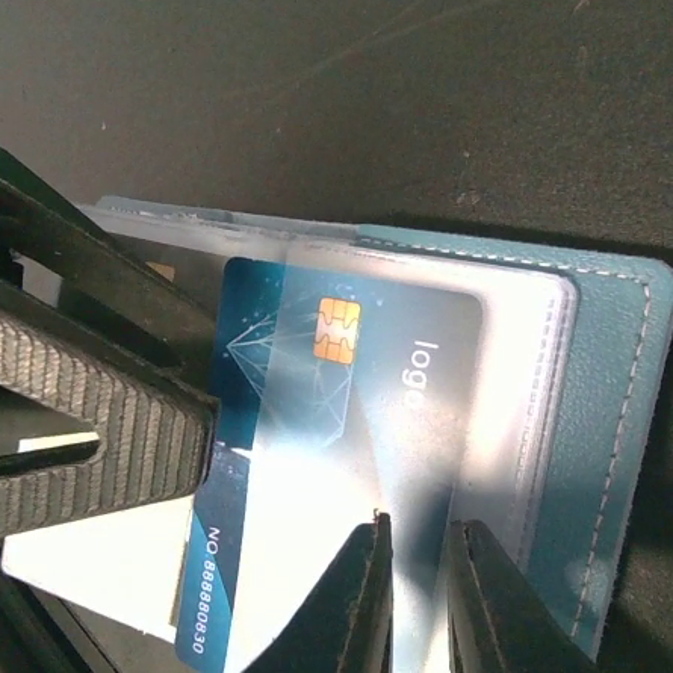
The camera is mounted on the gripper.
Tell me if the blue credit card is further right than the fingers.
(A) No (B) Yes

A

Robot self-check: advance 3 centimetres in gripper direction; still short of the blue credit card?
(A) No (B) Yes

A

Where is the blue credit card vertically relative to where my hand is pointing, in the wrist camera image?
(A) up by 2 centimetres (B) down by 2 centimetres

A

